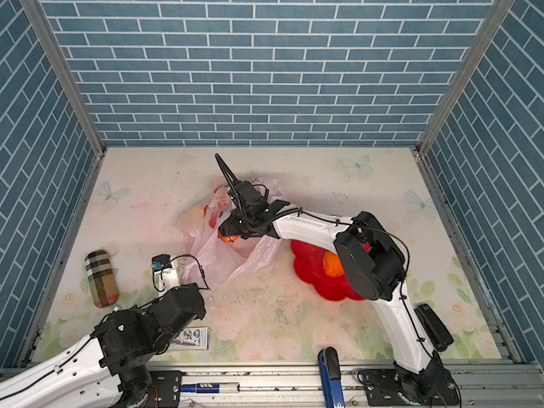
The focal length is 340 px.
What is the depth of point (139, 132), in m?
1.23
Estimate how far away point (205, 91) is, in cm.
108.0
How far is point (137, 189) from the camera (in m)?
1.12
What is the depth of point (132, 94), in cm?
109.4
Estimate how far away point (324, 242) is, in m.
0.62
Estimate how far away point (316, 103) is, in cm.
112.2
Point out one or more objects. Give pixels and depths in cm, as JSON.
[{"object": "blue black stapler", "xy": [329, 353], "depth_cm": 75.8}]
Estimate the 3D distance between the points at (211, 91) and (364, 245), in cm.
69.4
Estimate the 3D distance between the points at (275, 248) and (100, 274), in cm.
46.4
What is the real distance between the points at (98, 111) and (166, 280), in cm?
72.0
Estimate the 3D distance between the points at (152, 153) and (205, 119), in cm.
23.6
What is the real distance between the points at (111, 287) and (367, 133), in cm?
96.5
